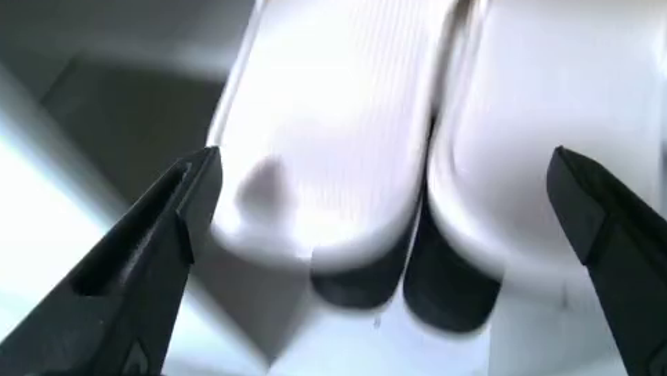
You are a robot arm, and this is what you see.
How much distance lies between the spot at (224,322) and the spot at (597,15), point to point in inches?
16.1
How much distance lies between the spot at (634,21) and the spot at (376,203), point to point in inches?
4.7
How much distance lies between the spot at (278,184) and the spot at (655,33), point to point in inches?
5.7
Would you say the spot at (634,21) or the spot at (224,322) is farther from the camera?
spot at (224,322)
